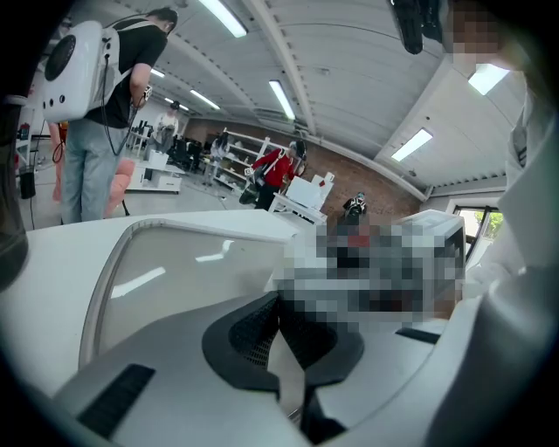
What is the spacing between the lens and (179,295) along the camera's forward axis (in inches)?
3.89

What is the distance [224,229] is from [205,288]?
0.15 meters

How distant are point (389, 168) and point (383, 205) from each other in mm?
1083

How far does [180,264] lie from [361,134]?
3.90 m

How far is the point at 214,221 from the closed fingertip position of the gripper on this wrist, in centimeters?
22.0

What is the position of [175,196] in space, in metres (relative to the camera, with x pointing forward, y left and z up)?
(1.973, 1.807, 0.487)

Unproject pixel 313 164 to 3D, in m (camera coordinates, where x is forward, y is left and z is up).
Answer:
(3.722, -1.040, 1.806)

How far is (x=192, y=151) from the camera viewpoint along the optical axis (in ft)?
12.13

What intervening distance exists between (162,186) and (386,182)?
17.050ft

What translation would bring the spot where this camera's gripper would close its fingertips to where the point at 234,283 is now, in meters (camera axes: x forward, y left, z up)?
(0.038, 0.061, -0.018)

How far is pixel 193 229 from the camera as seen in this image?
7.73 inches

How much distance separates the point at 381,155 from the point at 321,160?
164.5cm

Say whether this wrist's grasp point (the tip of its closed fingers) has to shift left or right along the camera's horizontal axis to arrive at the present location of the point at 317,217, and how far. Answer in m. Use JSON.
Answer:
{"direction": "right", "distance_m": 0.372}

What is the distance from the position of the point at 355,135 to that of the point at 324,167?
1.22 m

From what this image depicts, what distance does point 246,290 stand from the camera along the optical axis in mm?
148

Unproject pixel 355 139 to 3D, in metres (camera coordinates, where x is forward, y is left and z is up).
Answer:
(2.831, -1.998, 2.231)

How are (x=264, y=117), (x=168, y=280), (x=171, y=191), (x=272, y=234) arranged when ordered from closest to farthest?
(x=168, y=280)
(x=272, y=234)
(x=171, y=191)
(x=264, y=117)

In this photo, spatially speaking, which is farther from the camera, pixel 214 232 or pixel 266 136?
pixel 266 136

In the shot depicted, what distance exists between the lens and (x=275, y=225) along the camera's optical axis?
435 millimetres

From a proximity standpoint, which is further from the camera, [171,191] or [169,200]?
[171,191]

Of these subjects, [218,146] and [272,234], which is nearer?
[272,234]

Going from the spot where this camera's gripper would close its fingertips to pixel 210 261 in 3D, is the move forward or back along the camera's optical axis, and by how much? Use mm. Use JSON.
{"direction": "forward", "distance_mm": 51}

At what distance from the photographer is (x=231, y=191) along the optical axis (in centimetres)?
404.7

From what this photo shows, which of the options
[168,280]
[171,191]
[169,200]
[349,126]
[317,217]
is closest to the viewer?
[168,280]

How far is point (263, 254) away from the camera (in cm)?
23.7

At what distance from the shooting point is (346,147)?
344.2 cm

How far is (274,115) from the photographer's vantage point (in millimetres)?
3366
